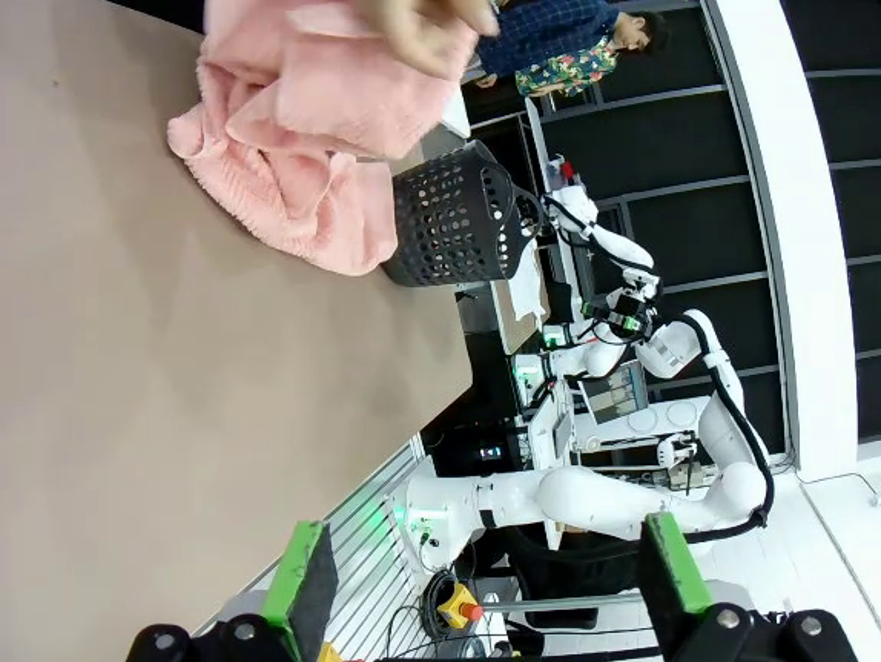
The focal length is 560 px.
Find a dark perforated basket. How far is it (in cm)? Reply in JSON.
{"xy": [458, 217], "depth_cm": 80.1}
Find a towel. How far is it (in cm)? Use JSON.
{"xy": [309, 197], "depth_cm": 61.7}
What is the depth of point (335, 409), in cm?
70.0
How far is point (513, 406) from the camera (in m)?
2.13
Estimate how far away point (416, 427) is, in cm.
93.5
